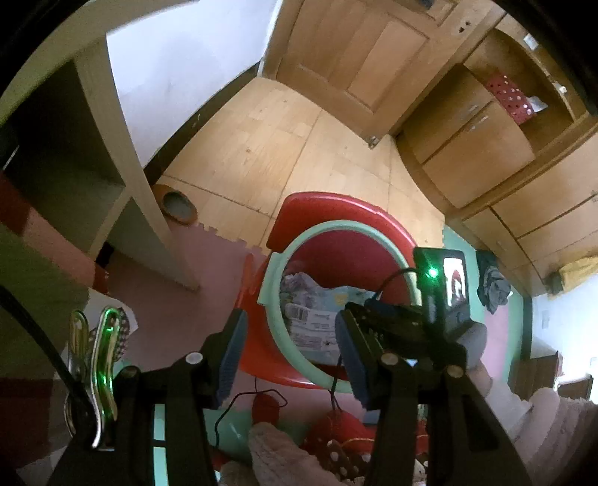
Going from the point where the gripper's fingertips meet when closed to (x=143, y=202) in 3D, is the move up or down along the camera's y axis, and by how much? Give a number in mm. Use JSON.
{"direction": "up", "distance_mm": 89}

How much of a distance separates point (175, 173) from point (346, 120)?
0.965 metres

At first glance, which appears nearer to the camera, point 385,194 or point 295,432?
point 295,432

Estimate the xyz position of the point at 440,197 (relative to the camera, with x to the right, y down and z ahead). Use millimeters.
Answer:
(884, -345, 1111)

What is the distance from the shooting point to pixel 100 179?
14.1 centimetres

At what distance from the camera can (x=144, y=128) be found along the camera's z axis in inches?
20.92

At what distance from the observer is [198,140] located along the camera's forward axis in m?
0.859

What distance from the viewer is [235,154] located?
0.889m

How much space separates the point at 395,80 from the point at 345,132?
43.5cm

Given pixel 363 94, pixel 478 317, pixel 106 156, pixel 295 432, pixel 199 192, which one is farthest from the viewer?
pixel 478 317

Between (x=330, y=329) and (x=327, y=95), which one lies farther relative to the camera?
(x=327, y=95)

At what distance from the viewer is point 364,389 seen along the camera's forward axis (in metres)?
0.066

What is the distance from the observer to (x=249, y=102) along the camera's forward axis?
1016mm

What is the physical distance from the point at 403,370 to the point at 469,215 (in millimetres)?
1402

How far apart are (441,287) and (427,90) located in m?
1.187

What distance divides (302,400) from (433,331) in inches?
26.84

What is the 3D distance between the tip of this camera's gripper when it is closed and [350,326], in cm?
4.3

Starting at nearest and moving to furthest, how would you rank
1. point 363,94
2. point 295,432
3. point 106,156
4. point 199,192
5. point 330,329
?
point 106,156
point 330,329
point 295,432
point 199,192
point 363,94

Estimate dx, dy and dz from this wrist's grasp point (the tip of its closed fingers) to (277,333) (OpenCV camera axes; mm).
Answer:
(-14, 53, 123)

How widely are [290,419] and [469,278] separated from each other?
129.8 cm

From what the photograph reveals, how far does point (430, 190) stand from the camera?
3.696 feet

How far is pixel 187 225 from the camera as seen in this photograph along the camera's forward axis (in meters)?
0.744

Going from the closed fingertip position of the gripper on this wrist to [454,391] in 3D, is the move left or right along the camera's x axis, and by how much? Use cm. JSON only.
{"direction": "right", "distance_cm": 5.4}

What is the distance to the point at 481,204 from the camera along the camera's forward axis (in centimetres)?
91.5

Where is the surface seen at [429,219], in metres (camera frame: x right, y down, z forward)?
(0.801, -0.212, 1.127)

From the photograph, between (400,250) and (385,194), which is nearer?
(400,250)

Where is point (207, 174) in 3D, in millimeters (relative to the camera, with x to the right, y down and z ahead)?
(-320, -322, 825)
